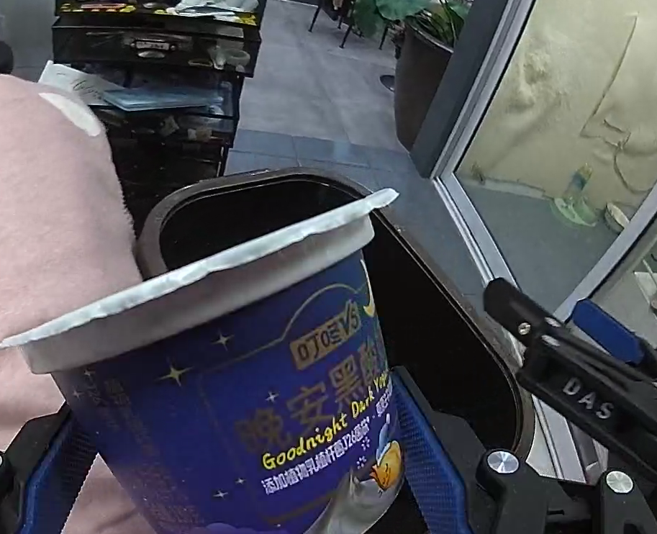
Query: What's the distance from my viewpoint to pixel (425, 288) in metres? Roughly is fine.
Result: 0.35 m
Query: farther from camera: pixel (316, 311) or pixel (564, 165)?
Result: pixel (564, 165)
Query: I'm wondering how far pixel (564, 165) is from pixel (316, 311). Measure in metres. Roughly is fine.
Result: 2.06 m
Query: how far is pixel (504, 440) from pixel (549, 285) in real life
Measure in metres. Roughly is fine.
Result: 1.27 m
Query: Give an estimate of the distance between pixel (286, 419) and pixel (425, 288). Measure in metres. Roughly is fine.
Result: 0.30 m
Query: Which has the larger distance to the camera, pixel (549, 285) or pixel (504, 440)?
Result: pixel (549, 285)
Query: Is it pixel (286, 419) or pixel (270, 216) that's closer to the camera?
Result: pixel (286, 419)
